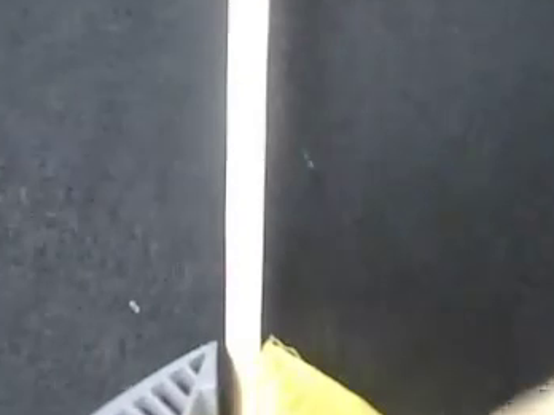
Measured from the camera, the farther of the spot at pixel x=75, y=336 and the spot at pixel x=284, y=406 is the spot at pixel x=75, y=336.
The camera's distance to the spot at pixel x=10, y=236 comes out to 13.1 centimeters.
The depth of the spot at pixel x=279, y=344 is 13.9 centimeters.
The distance from the camera to the spot at pixel x=341, y=231 is 13.5 centimeters.
Along the camera's viewing axis, the spot at pixel x=276, y=314 is 13.8 centimeters out.
